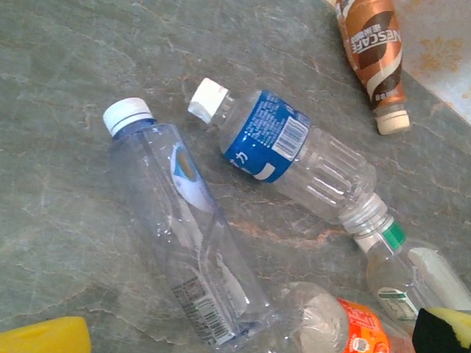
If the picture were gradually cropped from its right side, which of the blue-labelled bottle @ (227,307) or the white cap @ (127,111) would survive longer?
the white cap
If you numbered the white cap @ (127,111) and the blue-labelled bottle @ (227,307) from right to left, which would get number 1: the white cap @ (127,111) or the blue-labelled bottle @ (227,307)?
the blue-labelled bottle
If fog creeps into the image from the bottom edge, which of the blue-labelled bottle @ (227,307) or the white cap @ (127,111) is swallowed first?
the blue-labelled bottle
